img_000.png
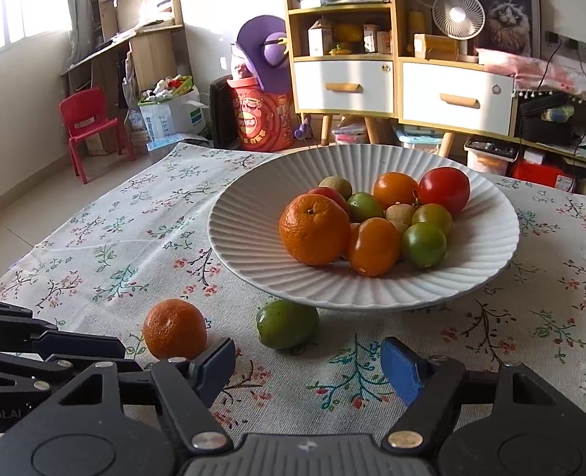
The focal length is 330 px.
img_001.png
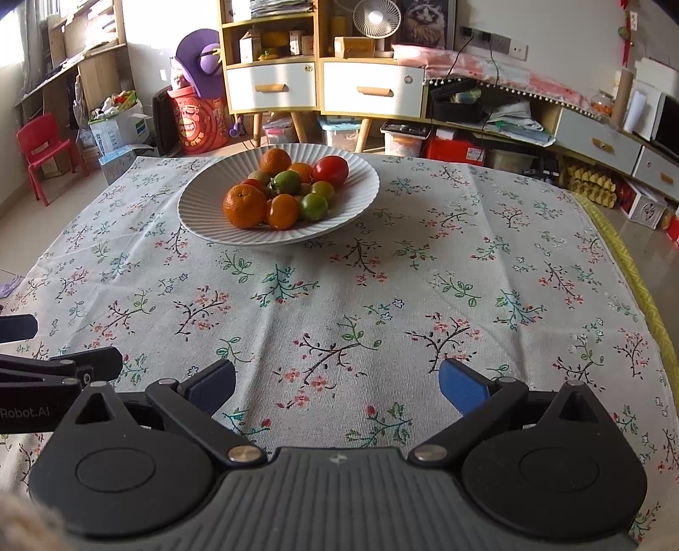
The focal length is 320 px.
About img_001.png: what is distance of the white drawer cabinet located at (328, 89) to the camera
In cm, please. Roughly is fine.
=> 97
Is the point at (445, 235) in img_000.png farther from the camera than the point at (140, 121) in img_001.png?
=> no
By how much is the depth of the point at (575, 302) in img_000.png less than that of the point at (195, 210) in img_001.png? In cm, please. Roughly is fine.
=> 13
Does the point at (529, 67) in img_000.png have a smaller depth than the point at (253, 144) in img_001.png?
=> yes
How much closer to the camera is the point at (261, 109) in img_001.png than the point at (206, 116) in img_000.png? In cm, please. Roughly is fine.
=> 47
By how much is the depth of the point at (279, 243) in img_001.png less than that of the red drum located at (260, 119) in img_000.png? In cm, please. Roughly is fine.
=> 106
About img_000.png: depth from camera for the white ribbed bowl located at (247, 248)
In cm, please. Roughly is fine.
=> 20
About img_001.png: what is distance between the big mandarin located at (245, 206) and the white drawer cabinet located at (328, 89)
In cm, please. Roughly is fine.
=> 95
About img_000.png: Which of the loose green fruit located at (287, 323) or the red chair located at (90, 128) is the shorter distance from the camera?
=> loose green fruit
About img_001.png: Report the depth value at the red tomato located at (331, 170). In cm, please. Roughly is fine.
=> 30
